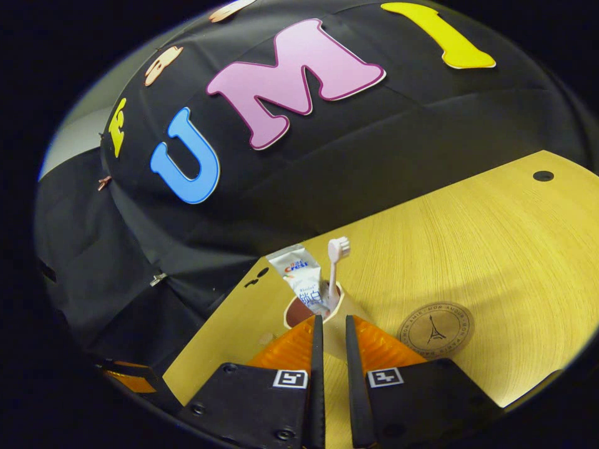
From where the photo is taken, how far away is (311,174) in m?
0.464

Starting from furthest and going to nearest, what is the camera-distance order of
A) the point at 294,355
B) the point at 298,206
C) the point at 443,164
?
the point at 298,206, the point at 443,164, the point at 294,355

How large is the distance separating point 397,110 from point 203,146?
500 millimetres

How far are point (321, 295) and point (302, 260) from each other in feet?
0.125

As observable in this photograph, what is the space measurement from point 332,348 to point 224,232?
609 mm

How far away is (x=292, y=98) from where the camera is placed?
355 mm

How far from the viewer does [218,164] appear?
51.2cm

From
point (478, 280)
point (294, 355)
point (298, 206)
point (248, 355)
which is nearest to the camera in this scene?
point (294, 355)

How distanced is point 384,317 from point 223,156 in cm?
54.1

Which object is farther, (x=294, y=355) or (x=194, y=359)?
(x=194, y=359)

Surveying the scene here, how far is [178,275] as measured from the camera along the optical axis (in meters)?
0.923

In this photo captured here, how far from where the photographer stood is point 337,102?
0.338 m

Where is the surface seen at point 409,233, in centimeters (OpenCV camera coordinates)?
(19.9, 1.8, 32.6)

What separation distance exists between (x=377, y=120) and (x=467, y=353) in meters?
0.450

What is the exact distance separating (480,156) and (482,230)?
0.811 feet

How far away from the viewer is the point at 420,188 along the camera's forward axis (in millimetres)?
400

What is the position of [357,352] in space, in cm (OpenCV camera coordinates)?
(2.8, 7.5, 8.1)

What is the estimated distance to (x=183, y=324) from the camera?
763mm

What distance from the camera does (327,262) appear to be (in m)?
0.422

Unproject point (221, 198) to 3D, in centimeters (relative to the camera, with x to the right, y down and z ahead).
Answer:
(-24.2, -9.1, 58.9)

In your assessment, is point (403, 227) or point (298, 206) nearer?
point (403, 227)

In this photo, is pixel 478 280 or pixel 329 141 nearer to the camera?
pixel 478 280

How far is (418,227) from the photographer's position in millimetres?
323
